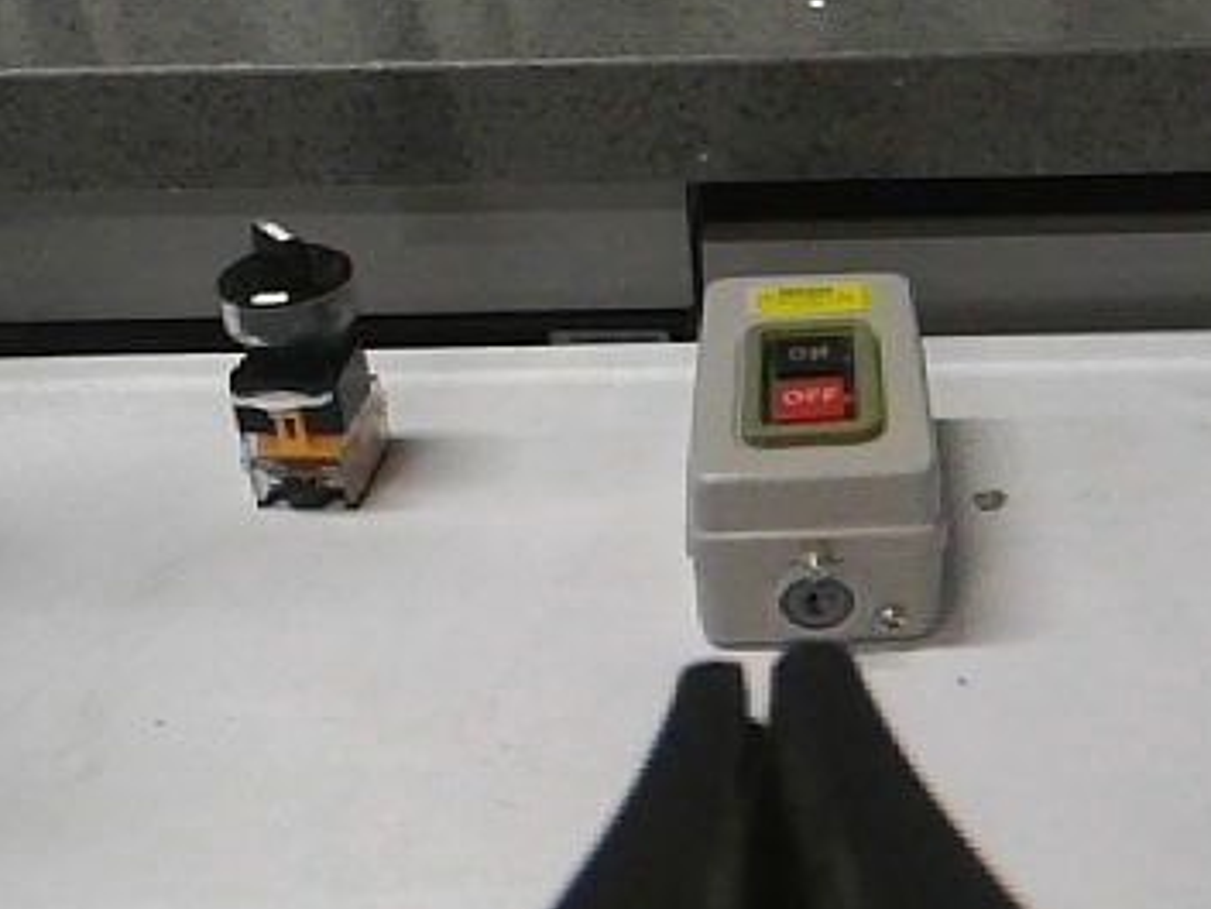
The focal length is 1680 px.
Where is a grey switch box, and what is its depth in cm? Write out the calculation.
Position in the image: (818, 488)
Edge pixels: (687, 466), (944, 455)
Span in the image = sqrt((944 - 687)^2 + (466 - 455)^2) = 257 px
Actual span: about 5.8 cm
Depth = focal length * actual span / span in the image = 1680 * 5.8 / 257 = 37.9 cm
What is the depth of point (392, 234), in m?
0.533
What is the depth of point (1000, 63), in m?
0.483
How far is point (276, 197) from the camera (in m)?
0.521
